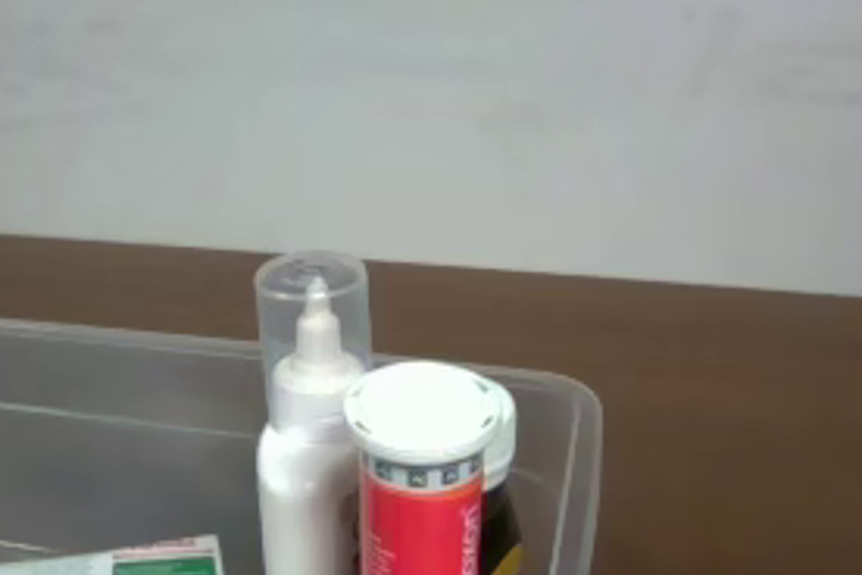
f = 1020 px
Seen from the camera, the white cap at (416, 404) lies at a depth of 22 centimetres.
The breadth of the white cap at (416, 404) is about 3 centimetres.
